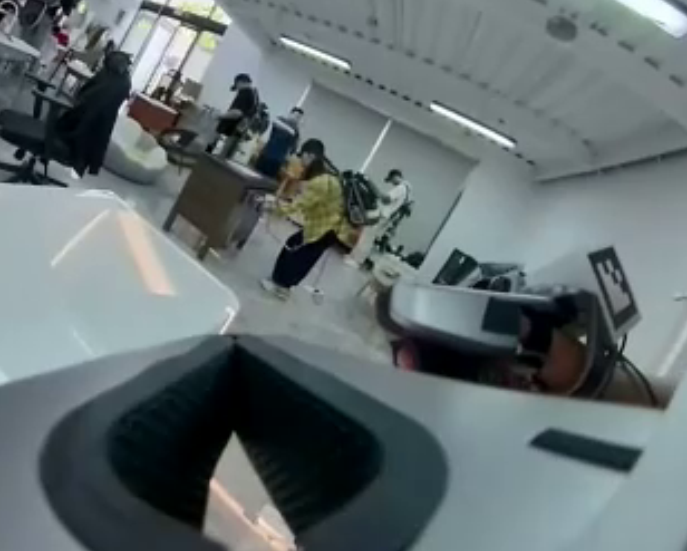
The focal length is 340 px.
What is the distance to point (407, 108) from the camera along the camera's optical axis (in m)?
4.254

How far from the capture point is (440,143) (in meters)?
4.427

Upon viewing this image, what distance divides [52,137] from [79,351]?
122.9cm

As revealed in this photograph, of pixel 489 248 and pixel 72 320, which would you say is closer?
pixel 72 320

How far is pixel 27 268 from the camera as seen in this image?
77.1 cm

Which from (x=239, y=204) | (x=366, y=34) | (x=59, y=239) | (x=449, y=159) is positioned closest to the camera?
(x=59, y=239)

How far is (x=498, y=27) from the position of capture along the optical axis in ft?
7.970

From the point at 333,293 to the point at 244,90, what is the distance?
2.316 m

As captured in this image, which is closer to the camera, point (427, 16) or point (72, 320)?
point (72, 320)

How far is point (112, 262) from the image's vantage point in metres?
1.004

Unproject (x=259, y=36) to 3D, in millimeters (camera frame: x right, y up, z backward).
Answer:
(-986, 3276, -3821)

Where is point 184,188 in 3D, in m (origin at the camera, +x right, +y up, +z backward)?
(-1.174, 0.619, -2.277)

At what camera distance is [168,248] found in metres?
1.061

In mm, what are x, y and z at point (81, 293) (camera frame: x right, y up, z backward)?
(-876, -117, -961)

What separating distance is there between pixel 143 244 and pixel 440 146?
4254mm

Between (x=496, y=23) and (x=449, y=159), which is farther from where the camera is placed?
(x=449, y=159)

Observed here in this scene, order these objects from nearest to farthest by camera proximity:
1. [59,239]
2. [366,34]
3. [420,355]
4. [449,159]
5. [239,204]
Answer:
[420,355] < [59,239] < [239,204] < [366,34] < [449,159]

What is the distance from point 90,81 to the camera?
1462mm

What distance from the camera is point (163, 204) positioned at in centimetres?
284.7

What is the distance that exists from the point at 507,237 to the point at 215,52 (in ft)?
15.864

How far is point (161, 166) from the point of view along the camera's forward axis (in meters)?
2.989

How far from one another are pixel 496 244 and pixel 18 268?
506.5 centimetres

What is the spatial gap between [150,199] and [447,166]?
12.260 feet
